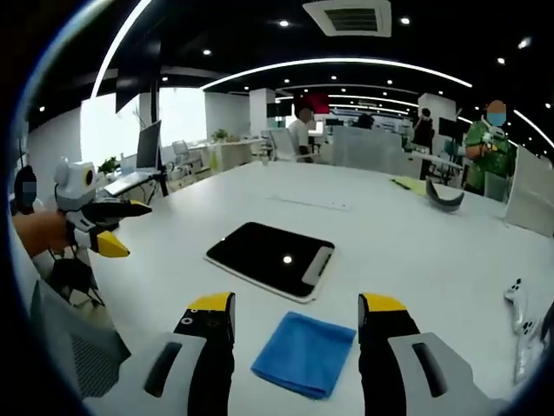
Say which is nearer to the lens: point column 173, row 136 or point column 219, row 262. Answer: point column 219, row 262
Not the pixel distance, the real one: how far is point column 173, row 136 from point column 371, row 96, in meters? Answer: 6.54 m
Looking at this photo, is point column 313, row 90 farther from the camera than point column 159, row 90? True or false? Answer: true
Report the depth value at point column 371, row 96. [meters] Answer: 5.03 m
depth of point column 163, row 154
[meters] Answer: 3.97 m
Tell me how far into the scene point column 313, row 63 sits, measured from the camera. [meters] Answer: 3.60 m
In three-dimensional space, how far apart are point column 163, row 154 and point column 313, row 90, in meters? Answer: 5.40 m
